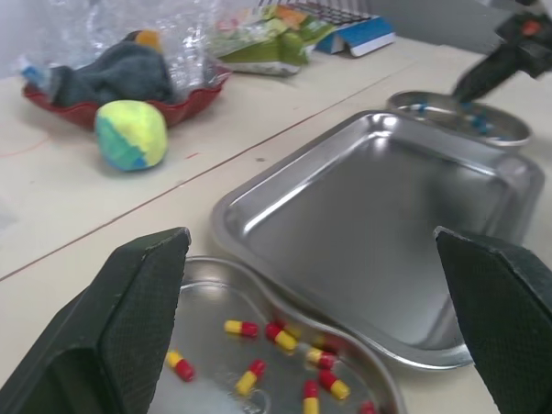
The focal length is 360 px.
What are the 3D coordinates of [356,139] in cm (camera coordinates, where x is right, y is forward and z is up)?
(9.6, 43.0, 8.0)

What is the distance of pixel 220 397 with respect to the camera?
197 mm

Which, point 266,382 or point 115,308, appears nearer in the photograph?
point 115,308

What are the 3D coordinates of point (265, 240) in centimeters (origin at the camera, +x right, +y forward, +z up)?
(-0.8, 29.7, -2.7)

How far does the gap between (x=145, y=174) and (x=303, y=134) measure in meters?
0.189

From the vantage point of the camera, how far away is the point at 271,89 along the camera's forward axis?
55.4cm

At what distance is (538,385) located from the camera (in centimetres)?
6.1

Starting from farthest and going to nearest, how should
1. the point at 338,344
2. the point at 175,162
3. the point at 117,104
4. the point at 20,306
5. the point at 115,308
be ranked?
the point at 175,162, the point at 117,104, the point at 20,306, the point at 338,344, the point at 115,308

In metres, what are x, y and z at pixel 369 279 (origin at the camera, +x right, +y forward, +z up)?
(0.070, 0.267, -0.054)

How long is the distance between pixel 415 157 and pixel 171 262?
381 millimetres

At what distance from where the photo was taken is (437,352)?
201 millimetres

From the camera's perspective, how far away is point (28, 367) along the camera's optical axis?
5.5 cm

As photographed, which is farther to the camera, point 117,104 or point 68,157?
point 68,157

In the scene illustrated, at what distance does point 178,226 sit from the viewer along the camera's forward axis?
304mm

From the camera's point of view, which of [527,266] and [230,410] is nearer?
[527,266]

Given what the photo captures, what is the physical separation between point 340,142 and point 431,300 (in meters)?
0.212

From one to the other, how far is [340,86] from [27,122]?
1.437ft

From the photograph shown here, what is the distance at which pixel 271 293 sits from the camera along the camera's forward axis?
0.763 ft

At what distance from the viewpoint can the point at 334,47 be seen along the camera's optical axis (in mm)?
692

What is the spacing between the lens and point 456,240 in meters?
0.086

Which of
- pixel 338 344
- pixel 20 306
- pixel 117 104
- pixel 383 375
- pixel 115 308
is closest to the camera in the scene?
pixel 115 308

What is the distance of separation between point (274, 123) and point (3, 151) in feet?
0.997

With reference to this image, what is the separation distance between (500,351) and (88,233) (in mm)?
297
